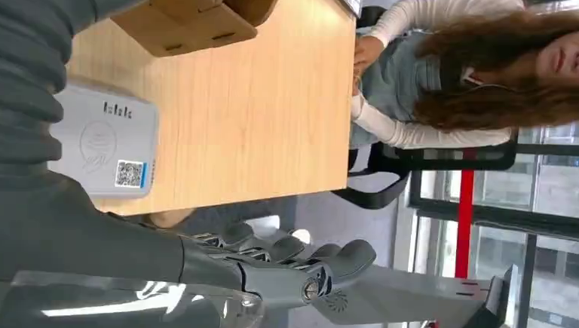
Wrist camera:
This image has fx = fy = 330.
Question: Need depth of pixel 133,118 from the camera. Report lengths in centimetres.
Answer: 27.1cm

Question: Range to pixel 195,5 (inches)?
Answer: 8.9in

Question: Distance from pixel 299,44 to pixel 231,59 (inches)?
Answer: 6.1in

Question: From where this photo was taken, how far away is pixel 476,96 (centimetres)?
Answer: 79.3cm

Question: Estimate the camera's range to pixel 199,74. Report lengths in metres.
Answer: 0.358m

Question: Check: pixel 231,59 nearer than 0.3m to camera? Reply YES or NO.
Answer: NO

